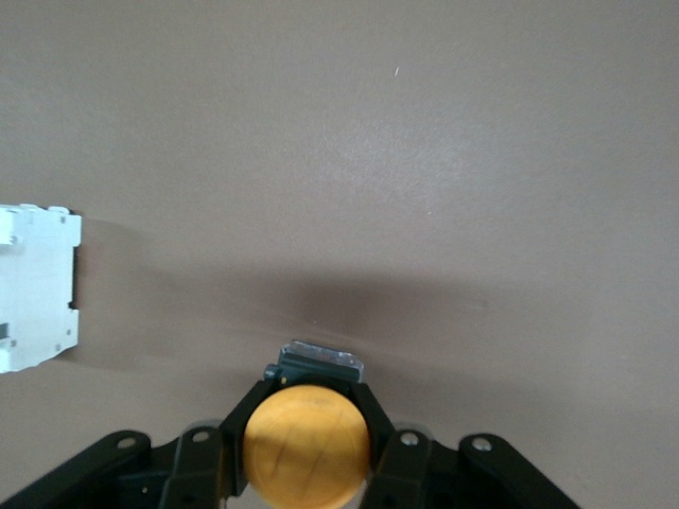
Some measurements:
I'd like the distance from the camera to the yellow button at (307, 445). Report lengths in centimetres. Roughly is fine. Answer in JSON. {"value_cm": 12}
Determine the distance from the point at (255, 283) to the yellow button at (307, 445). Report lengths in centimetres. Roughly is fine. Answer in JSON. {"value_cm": 11}
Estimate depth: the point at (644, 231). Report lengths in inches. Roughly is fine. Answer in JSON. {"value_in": 8}
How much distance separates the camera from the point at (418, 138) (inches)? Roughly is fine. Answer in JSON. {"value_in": 8}
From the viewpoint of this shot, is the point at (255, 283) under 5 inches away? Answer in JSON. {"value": false}
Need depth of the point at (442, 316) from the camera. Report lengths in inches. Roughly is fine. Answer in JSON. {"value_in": 8}
